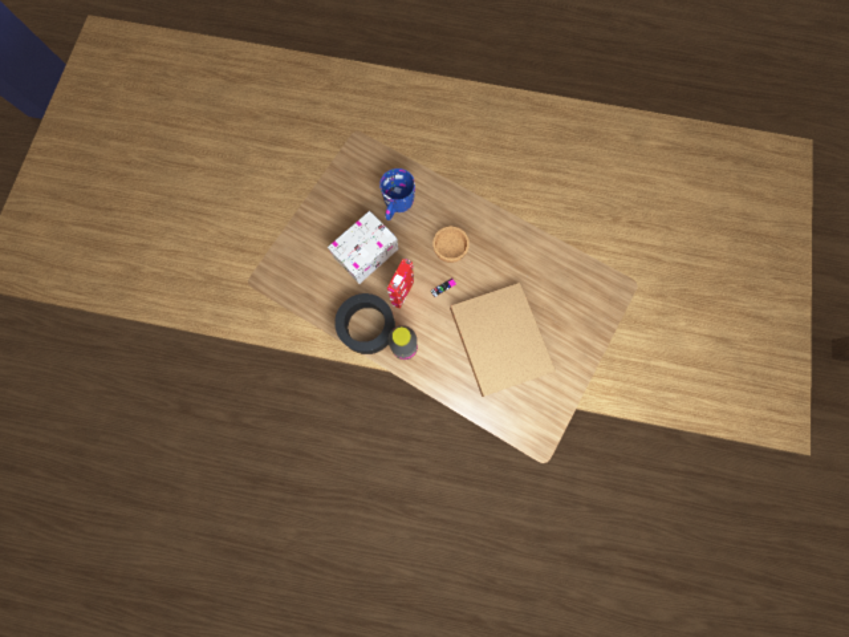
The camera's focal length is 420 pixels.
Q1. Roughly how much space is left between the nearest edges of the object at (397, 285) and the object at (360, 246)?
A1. 5.7cm.

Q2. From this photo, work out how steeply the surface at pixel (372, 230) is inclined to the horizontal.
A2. 0 degrees.

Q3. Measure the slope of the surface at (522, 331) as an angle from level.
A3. 0 degrees.

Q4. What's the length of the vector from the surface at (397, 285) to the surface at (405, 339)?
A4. 9.4cm.

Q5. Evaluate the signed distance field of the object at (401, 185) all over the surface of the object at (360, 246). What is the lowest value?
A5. 1.9cm.

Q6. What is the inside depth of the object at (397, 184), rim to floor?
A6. 5.6cm.

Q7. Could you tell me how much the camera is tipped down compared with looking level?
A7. 78 degrees.

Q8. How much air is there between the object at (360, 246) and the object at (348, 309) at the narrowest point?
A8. 3.5cm.

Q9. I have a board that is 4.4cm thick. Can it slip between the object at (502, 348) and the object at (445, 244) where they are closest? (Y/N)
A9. Y.

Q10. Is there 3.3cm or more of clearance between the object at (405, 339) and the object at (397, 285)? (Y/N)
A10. Y.

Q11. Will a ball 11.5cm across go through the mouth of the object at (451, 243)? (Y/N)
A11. N.

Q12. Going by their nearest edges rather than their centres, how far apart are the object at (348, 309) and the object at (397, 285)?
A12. 1.0cm.

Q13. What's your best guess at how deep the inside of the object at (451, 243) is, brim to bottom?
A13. 2.1cm.

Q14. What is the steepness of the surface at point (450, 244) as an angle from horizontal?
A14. 0 degrees.

